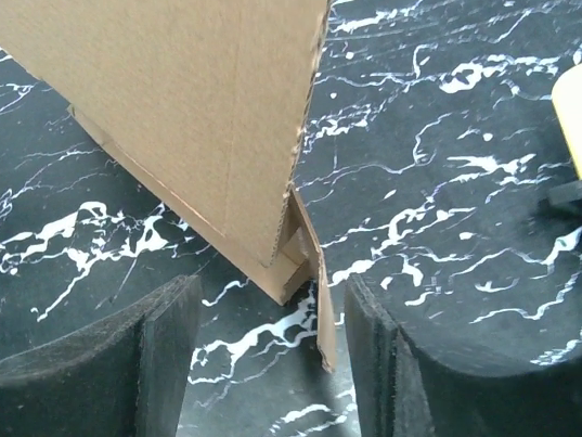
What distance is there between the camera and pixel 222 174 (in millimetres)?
133

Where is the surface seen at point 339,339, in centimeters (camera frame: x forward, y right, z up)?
(26.2, 3.0, -7.6)

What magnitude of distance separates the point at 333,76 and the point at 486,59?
0.440ft

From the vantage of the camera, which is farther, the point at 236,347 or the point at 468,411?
the point at 236,347

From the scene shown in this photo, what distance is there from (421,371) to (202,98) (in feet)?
0.30

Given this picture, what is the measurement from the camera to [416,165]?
0.32 metres

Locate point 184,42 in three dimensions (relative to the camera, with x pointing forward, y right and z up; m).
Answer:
(0.114, -0.028, 0.046)

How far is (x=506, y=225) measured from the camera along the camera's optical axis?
0.971 feet

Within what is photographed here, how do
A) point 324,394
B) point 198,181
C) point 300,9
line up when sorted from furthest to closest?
1. point 324,394
2. point 198,181
3. point 300,9

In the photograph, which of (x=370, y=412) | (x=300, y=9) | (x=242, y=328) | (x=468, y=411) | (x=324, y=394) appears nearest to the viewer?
(x=468, y=411)

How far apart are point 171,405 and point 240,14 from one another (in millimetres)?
102

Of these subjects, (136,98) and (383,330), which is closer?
(383,330)

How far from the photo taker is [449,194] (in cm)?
30.9

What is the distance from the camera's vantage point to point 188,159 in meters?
0.14

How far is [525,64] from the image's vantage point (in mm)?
367

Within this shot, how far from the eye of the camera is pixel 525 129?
335 mm

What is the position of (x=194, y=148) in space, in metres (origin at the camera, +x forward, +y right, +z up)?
(0.137, -0.031, 0.022)

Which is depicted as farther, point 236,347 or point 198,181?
point 236,347

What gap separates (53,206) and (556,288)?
0.36 metres

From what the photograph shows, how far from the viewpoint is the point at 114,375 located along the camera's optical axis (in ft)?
0.27

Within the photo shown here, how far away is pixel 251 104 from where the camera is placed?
106 mm

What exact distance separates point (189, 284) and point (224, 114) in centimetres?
5.5

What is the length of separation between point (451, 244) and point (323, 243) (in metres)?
0.09
